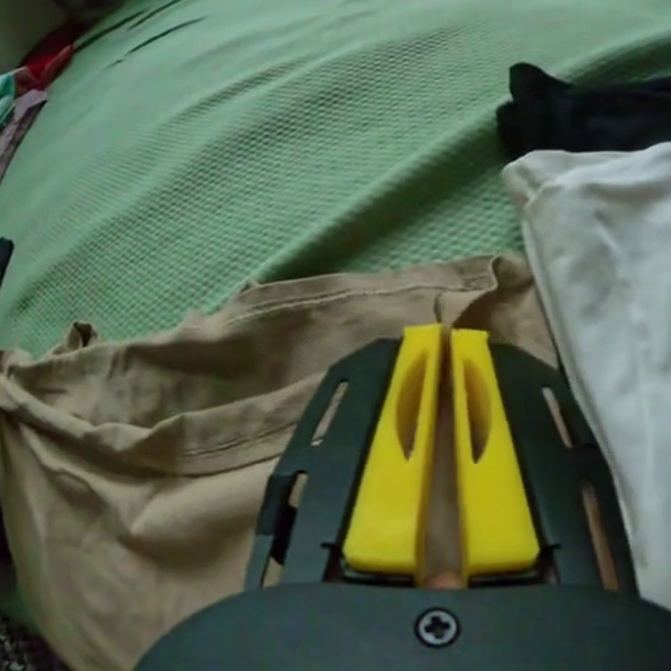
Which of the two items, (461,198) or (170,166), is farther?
(170,166)

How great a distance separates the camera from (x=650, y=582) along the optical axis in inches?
4.28

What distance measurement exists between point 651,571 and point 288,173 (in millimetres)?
394

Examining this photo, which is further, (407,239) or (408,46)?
(408,46)

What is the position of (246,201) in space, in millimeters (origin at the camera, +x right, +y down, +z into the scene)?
(-87, -122, 342)

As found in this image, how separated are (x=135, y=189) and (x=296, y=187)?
0.221 metres

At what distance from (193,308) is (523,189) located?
0.887ft

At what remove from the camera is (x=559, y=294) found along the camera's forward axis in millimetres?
177

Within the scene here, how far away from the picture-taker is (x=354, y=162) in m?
0.312

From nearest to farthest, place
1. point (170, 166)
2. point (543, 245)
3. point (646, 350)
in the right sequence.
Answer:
point (646, 350)
point (543, 245)
point (170, 166)

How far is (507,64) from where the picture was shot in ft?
0.959

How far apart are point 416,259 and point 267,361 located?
0.124 m

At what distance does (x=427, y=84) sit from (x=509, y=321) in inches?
10.45

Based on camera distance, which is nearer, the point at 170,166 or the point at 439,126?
the point at 439,126

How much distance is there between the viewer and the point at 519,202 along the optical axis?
0.208 m

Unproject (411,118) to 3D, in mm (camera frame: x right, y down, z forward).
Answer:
(58, -200, 310)

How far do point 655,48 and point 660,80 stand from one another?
0.223 feet

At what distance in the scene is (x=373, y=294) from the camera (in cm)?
25.4

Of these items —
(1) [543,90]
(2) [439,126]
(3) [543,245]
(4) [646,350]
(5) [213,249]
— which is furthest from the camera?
(5) [213,249]

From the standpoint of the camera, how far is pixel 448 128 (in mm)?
262

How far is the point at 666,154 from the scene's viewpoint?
0.164 metres

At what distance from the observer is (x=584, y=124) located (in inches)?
8.20

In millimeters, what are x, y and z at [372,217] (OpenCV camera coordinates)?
(24, -84, 262)
